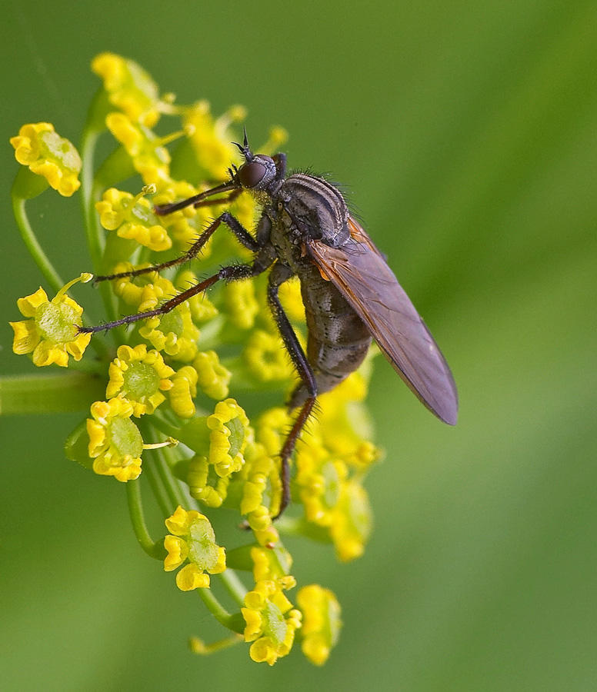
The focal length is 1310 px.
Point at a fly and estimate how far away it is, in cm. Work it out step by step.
Pixel: (326, 289)
Opposite edges: (221, 184), (452, 424)
Size in the image = √((452 − 221)² + (424 − 184)²) = 333 px
Actual size ≈ 1.4 cm
Depth = focal length × actual size / size in the image = 1310 × 1.4 / 333 = 5.5 cm
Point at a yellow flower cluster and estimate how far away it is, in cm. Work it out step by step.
Pixel: (200, 367)
Opposite edges: (94, 62), (315, 662)
Size in the image = √((315 − 94)² + (662 − 62)²) = 639 px
Actual size ≈ 2.3 cm
Depth = focal length × actual size / size in the image = 1310 × 2.3 / 639 = 4.7 cm
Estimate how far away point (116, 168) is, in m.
0.048
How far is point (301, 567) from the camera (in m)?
0.064
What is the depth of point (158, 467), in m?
0.046
